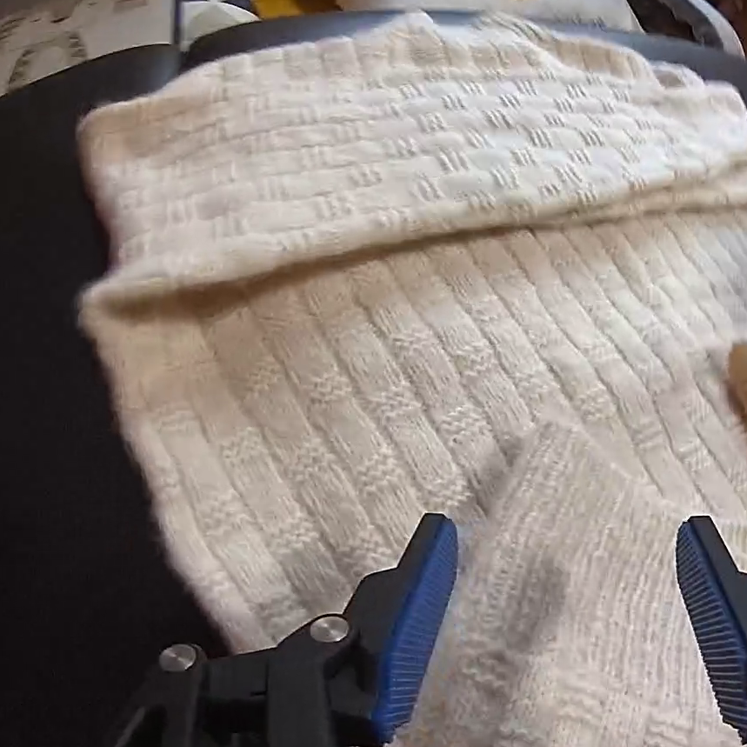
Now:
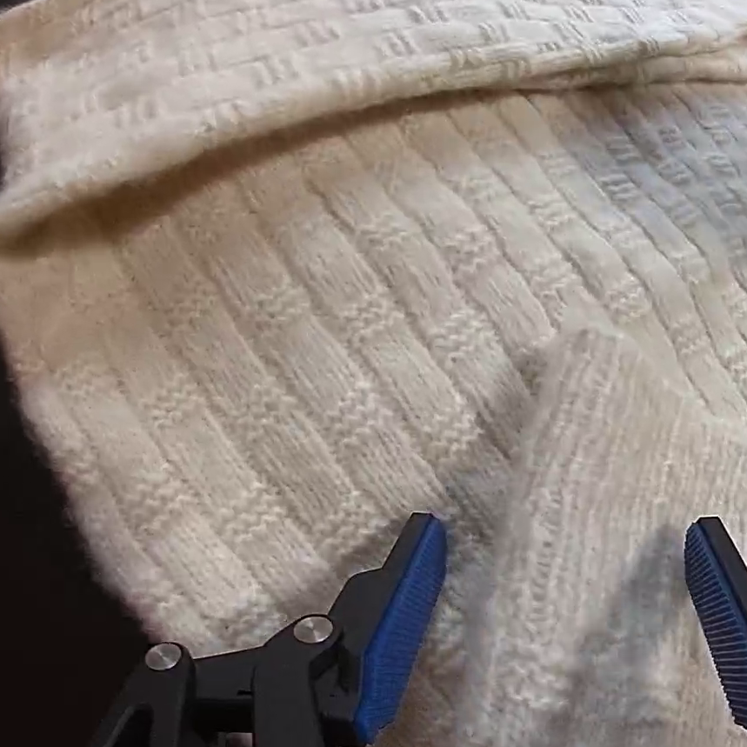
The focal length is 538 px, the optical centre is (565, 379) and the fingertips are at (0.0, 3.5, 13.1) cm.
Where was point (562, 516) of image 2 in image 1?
[516, 552]
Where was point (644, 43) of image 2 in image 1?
[633, 183]
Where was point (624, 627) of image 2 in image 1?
[559, 641]
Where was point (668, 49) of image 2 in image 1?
[656, 185]
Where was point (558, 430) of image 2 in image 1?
[521, 493]
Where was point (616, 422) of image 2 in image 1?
[565, 490]
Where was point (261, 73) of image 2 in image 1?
[322, 207]
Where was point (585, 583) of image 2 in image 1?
[528, 601]
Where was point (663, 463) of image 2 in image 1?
[605, 527]
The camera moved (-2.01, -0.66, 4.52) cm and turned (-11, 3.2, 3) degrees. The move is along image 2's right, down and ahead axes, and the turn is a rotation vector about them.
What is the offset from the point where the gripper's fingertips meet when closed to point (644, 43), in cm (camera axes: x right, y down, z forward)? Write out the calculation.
In image 1: (633, 183)
Lens distortion: too large to triangulate
Depth ≈ 19.2 cm
Right of the camera ≈ 3.3 cm
Down from the camera ≈ -14.1 cm
Offset = (right, down, depth) - fingertips = (3.3, -14.1, 19.2) - (0.0, 3.5, 13.1) = (3.3, -17.6, 6.1) cm
Would closing now pinch that exact spot? no
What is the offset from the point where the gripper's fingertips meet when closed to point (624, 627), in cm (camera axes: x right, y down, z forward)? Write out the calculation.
In image 1: (559, 641)
Lens distortion: too large to triangulate
Depth ≈ 11.2 cm
Right of the camera ≈ 1.3 cm
Down from the camera ≈ 5.6 cm
Offset = (right, down, depth) - fingertips = (1.3, 5.6, 11.2) - (0.0, 3.5, 13.1) = (1.3, 2.1, -1.9) cm
Would closing now pinch that exact spot? maybe
